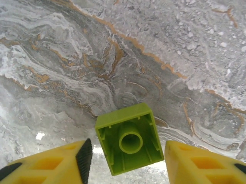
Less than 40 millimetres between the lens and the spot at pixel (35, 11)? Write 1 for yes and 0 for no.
0
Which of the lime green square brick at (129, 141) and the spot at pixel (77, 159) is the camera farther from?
The lime green square brick at (129, 141).
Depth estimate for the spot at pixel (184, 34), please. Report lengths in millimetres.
Approximately 97 millimetres.
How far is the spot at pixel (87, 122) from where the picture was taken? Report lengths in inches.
Approximately 4.0 inches.
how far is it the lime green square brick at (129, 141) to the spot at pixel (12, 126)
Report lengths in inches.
Approximately 3.0 inches.
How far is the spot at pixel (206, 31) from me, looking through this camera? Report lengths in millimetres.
Approximately 98 millimetres.
